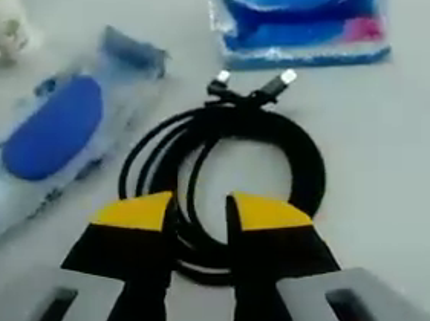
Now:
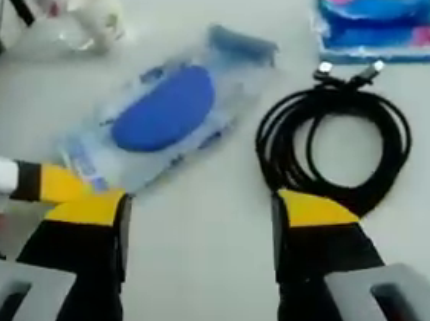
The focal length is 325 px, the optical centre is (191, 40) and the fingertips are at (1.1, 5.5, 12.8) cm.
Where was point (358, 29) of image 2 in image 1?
[274, 24]
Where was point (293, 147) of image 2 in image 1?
[176, 182]
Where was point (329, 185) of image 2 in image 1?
[205, 234]
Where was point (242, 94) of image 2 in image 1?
[126, 112]
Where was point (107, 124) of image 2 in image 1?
out of view
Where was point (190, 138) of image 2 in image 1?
[71, 166]
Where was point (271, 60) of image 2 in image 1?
[161, 69]
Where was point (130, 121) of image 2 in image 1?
[17, 144]
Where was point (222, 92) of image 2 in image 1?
[108, 109]
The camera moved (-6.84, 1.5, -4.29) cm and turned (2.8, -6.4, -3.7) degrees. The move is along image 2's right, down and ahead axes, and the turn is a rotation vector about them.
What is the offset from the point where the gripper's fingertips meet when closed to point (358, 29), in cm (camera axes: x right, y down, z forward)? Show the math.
Same point in image 1: (274, 24)
Lens distortion: too large to triangulate
Depth by eye ≈ 28.2 cm
Right of the camera ≈ 16.0 cm
Down from the camera ≈ -1.0 cm
From the fingertips = (right, down, depth) - fingertips = (16.0, -1.0, 28.2) - (1.1, 5.5, 12.8) = (14.9, -6.5, 15.4) cm
If I closed now, would that point be between the fingertips? no
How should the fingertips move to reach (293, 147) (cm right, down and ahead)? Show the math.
Same point in image 1: (176, 182)
Lens distortion: too large to triangulate
Depth by eye ≈ 21.6 cm
Right of the camera ≈ 7.2 cm
Down from the camera ≈ 7.7 cm
From the fingertips = (right, down, depth) - fingertips = (7.2, 7.7, 21.6) - (1.1, 5.5, 12.8) = (6.1, 2.2, 8.8) cm
If I closed now, would that point be between the fingertips? no
